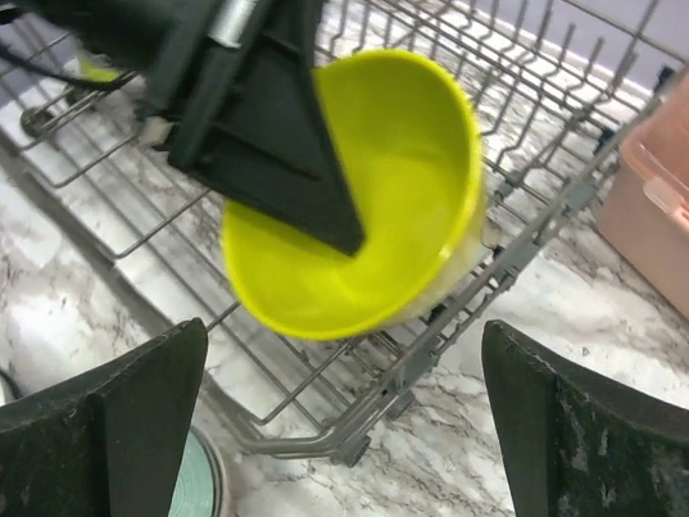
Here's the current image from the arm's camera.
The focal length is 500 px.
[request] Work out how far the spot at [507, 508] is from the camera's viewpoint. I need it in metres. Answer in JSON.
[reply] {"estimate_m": 0.354}
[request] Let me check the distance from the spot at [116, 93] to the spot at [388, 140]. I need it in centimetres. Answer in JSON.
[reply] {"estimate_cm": 46.9}
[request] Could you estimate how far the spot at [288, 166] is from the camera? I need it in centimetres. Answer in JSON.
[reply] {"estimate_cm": 20.6}
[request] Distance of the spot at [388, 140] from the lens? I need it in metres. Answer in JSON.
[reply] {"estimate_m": 0.219}
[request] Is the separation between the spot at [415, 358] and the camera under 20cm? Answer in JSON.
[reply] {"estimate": false}
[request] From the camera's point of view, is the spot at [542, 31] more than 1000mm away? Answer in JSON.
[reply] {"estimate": false}
